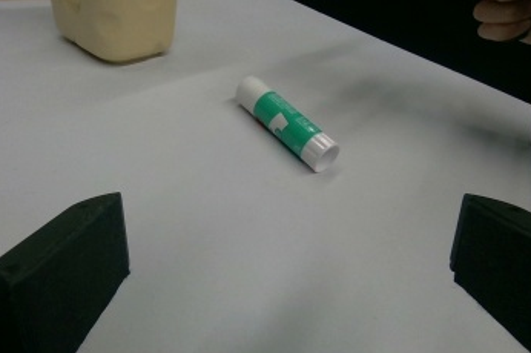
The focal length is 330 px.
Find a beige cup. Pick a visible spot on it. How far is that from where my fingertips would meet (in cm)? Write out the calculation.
Where the fingertips would meet: pixel (287, 204), depth ~ 11.4 cm
Beige cup: pixel (120, 28), depth ~ 26.1 cm
Forward = object depth - fingertip depth = 26.1 - 11.4 = 14.7 cm
Right of the fingertips ~ -11.9 cm
Down from the fingertips ~ -12.9 cm
Distance = sqrt(forward**2 + right**2 + down**2) = sqrt(14.7**2 + (-11.9)**2 + (-12.9)**2) = 22.9 cm
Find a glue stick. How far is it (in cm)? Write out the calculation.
Pixel: (301, 135)
Edge pixels: (275, 134), (296, 110)
Size in the image = sqrt((296 - 275)**2 + (134 - 110)**2) = 32 px
Physical size ~ 2.4 cm
Distance from the camera = focal length * physical size / size in the image = 330 * 2.4 / 32 = 24.8 cm
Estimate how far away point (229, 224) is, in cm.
19.0
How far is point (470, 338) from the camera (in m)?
0.174
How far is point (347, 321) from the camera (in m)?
0.163
